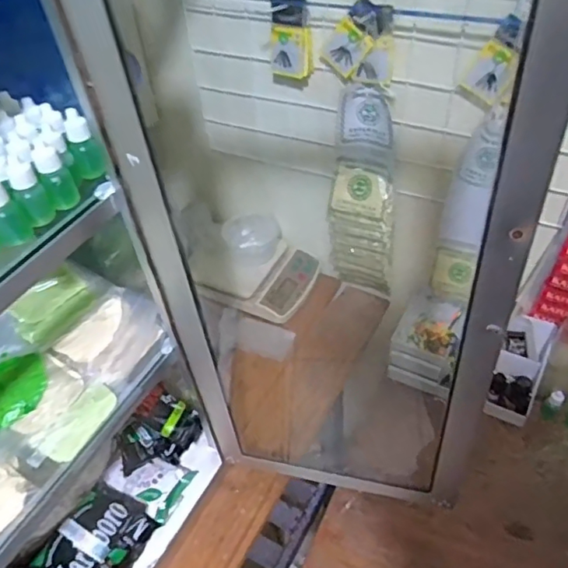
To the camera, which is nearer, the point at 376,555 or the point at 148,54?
the point at 376,555

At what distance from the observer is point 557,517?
77.0cm

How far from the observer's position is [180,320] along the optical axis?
524 mm

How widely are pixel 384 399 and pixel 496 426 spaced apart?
175 mm

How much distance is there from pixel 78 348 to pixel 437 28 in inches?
21.13

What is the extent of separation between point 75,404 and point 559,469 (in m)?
0.683

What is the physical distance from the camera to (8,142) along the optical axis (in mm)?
412

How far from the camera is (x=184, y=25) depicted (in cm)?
79.8

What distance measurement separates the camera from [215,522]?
718 mm

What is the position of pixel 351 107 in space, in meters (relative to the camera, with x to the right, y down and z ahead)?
(0.093, -0.243, 0.767)

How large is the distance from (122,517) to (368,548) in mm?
342

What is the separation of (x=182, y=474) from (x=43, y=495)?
0.232 meters

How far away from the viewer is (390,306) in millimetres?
982

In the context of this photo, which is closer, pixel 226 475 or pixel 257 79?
pixel 226 475

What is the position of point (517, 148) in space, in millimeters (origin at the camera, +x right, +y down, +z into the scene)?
(133, -77, 317)

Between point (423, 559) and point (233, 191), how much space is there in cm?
64.1

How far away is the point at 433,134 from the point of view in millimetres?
741

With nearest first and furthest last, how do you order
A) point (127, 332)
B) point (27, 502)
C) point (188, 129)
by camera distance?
point (27, 502) → point (127, 332) → point (188, 129)

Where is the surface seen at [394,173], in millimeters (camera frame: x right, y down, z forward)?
(165, -165, 830)

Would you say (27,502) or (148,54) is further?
(148,54)

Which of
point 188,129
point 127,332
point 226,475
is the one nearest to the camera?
point 127,332

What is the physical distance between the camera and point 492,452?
0.816 m

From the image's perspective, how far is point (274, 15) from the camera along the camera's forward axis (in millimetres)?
708
